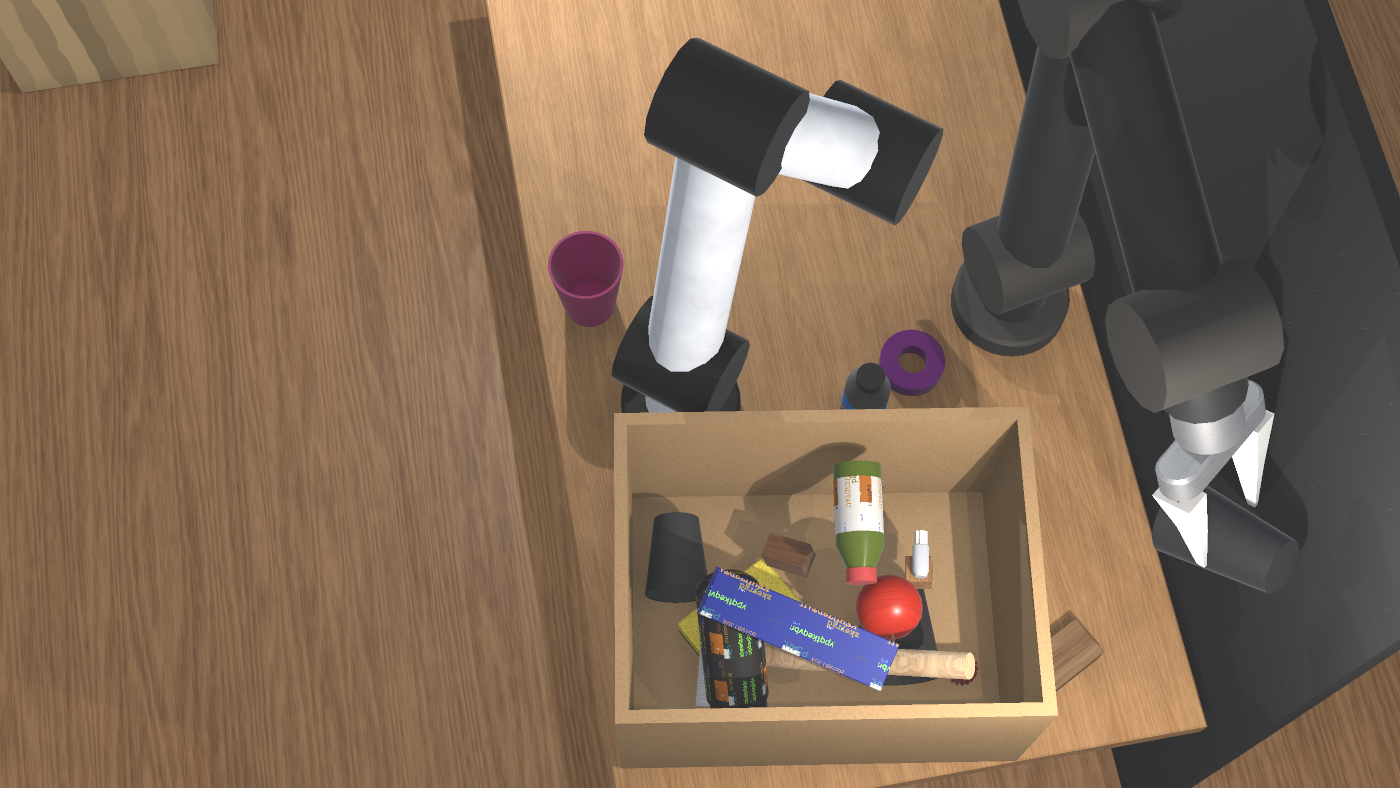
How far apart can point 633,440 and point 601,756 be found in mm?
835

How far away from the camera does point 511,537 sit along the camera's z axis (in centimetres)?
260.5

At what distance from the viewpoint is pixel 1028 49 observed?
2.346 meters

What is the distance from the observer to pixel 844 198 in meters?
1.689

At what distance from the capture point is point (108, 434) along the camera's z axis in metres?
2.656

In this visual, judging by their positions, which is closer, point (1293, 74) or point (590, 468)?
point (1293, 74)

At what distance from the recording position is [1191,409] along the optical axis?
1503 millimetres

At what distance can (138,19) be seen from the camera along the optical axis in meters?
2.745

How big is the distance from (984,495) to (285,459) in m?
1.144

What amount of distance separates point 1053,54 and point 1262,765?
132.8 cm

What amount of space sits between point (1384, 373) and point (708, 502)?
728mm

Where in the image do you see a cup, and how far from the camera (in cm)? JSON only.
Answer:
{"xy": [586, 275], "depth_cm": 203.2}

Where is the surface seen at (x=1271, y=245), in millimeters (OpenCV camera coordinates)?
(525, -136, 1677)

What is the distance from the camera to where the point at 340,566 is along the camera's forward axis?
2.586 meters

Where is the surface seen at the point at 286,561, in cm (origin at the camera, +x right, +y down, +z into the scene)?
(-58.6, 23.8, 258.8)

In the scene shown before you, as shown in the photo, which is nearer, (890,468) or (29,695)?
(890,468)

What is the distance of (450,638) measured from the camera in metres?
2.549

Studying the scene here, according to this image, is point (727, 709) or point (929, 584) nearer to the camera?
point (727, 709)
